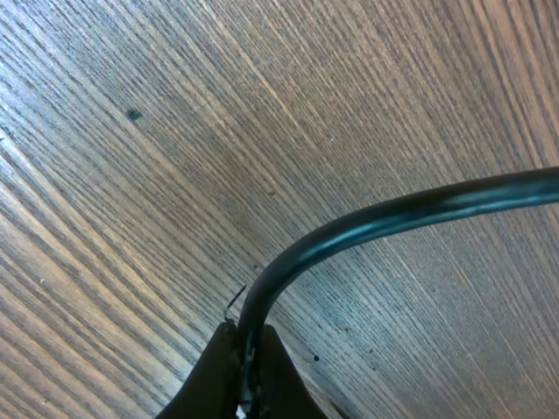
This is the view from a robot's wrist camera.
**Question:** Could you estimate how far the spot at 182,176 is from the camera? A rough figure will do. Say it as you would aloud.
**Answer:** Four inches

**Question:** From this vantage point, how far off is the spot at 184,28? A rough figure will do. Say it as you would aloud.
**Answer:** Four inches

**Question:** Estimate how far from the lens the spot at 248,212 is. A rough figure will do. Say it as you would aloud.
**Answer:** Five inches

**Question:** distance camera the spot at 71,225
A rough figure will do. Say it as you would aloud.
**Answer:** Four inches

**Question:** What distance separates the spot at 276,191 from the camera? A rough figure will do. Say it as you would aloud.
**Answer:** Five inches

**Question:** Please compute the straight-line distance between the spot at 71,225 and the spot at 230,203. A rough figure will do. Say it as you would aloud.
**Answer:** Two inches

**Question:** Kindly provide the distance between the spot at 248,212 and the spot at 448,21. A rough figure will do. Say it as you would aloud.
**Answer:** Three inches

